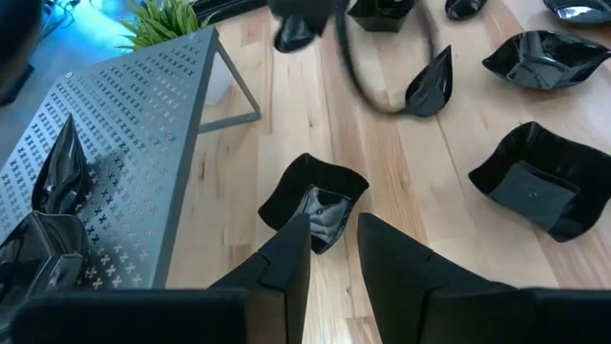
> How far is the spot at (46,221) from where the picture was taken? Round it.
about 0.21m
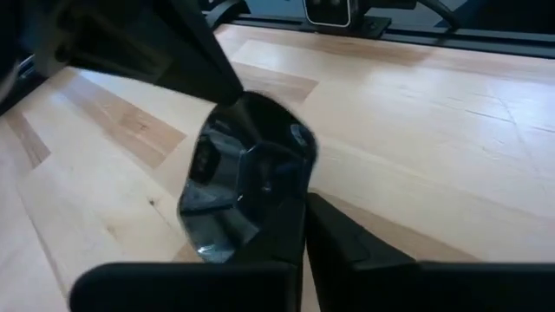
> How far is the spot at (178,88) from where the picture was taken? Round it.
about 0.12m
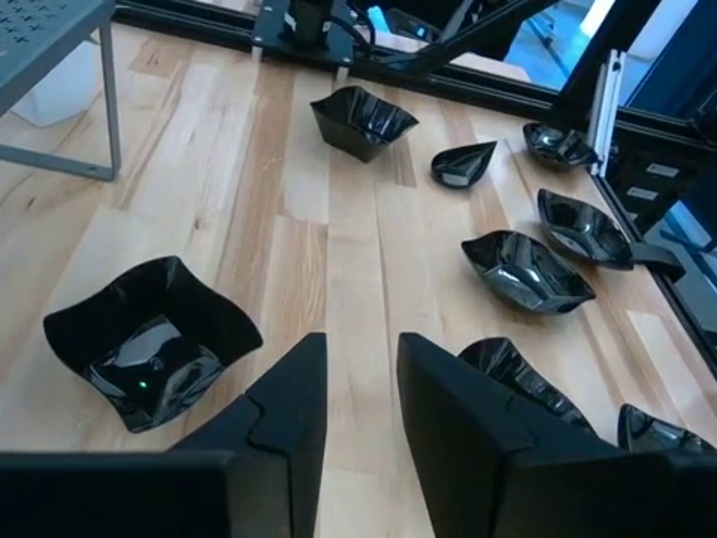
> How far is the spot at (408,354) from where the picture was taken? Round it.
about 0.10m
